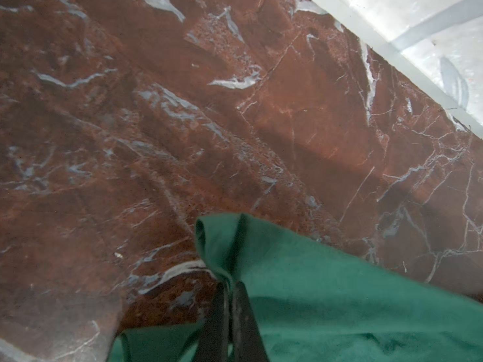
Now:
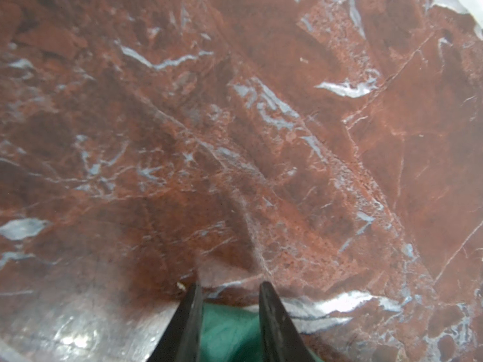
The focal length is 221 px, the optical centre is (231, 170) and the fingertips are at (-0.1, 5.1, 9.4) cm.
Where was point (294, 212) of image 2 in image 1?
[207, 183]
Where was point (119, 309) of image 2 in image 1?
[67, 281]
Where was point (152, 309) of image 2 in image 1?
[96, 277]
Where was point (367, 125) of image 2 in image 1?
[258, 108]
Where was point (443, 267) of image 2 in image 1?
[344, 210]
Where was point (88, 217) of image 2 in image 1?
[28, 210]
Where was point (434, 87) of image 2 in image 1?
[309, 72]
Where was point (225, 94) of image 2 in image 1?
[132, 99]
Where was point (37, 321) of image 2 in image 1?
out of view
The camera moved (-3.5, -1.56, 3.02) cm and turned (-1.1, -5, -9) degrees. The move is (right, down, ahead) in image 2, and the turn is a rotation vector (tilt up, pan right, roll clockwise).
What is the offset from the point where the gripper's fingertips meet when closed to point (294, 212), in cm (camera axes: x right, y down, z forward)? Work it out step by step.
Match in image 1: (207, 183)
Lens distortion: small
With the camera's turn undone = (207, 183) rotated by (1.1, 5, 9) degrees = (225, 176)
Disparity in x = 225 - 294 = -69 px
Pixels from centre = 225 - 231 = -6 px
Depth = (focal length · move right - pixels from centre · move ahead) / disparity = (221 · (-3.5) - (-6) · 3.02) / (-69) = (-773.5 - (-18.12)) / (-69) = -755.38 / (-69) = 10.9 cm
Right of the camera = (x - centre x) · depth / focal length = (294 - 231) · 10.9 / 221 = 3.1 cm
Down from the camera = (y - centre y) · depth / focal length = (212 - 170) · 10.9 / 221 = 2.1 cm
From the fingertips = (right, down, depth) - fingertips = (3.1, 2.1, 10.9) - (-0.1, 5.1, 9.4) = (3.2, -3.0, 1.5) cm
Between the fingers? no
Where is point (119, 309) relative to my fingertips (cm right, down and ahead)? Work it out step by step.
Match in image 1: (67, 281)
Lens distortion: small
With the camera's turn undone = (67, 281) rotated by (1.1, 5, 9) degrees = (83, 246)
Disparity in y = 246 - 309 = -63 px
Pixels from centre = 246 - 170 = 76 px
Depth = (focal length · move down - pixels from centre · move ahead) / disparity = (221 · (-1.56) - 76 · 3.02) / (-63) = (-344.76 - 229.52) / (-63) = -574.28 / (-63) = 9.1 cm
Right of the camera ≈ -4.6 cm
Down from the camera ≈ 5.4 cm
From the fingertips = (right, down, depth) - fingertips = (-4.6, 5.4, 9.1) - (-0.1, 5.1, 9.4) = (-4.5, 0.3, -0.3) cm
Between the fingers? maybe
